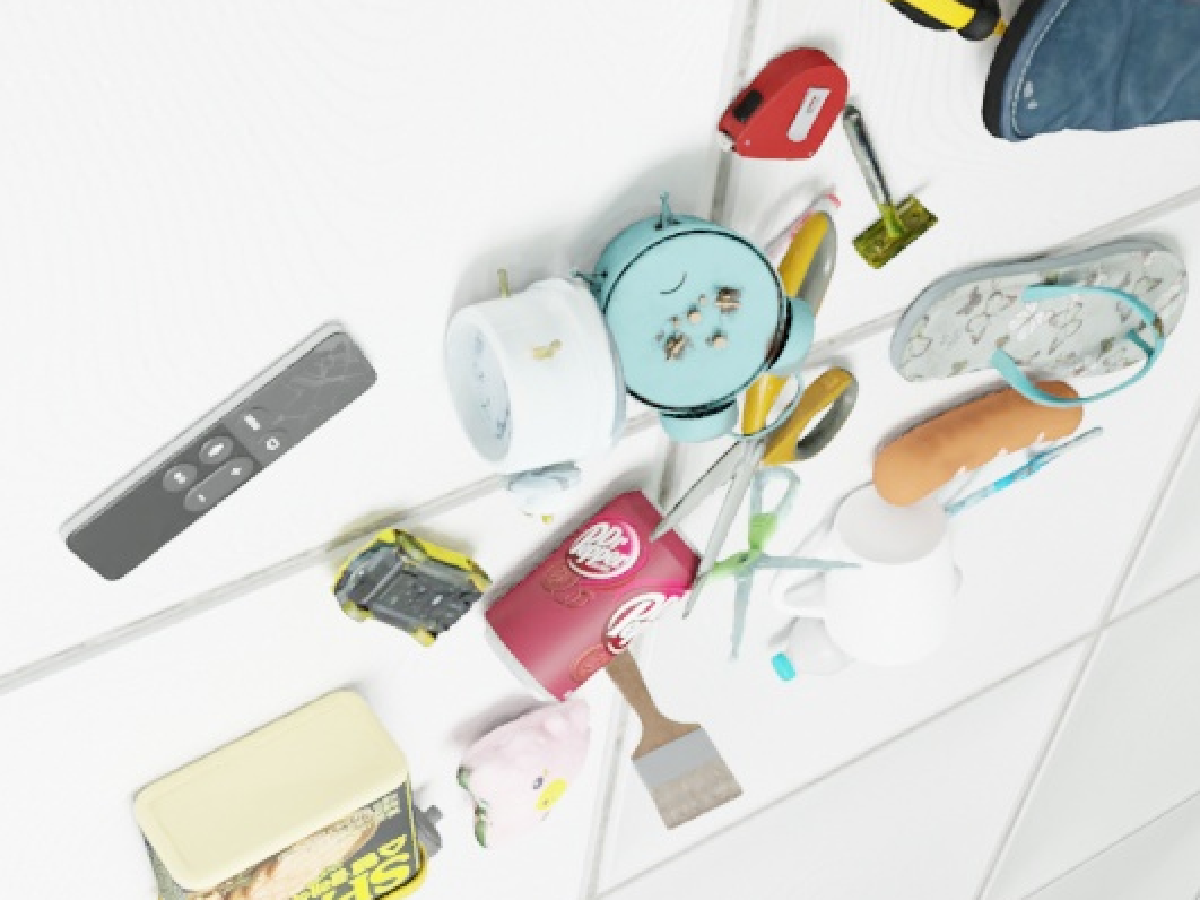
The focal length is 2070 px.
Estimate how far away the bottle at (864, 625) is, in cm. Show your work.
Edges: (775, 634), (954, 611)
Physical size parallel to the image plane ≈ 11.6 cm
Size in pixels = √((954 − 775)² + (634 − 611)²) = 180 px
Distance = focal length × physical size / size in pixels = 2070 × 11.6 / 180 = 133.4 cm
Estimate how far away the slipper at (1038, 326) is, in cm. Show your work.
Edges: (889, 358), (1186, 302)
Physical size parallel to the image plane ≈ 17.9 cm
Size in pixels = √((1186 − 889)² + (358 − 302)²) = 302 px
Distance = focal length × physical size / size in pixels = 2070 × 17.9 / 302 = 122.7 cm
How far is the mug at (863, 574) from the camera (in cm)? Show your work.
Edges: (868, 484), (868, 666)
Physical size parallel to the image plane ≈ 11.1 cm
Size in pixels = 666 − 484 = 182 px
Distance = focal length × physical size / size in pixels = 2070 × 11.1 / 182 = 126.2 cm
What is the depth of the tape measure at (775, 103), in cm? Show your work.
Edges: (738, 156), (834, 60)
Physical size parallel to the image plane ≈ 6.1 cm
Size in pixels = √((834 − 738)² + (156 − 60)²) = 136 px
Distance = focal length × physical size / size in pixels = 2070 × 6.1 / 136 = 92.8 cm
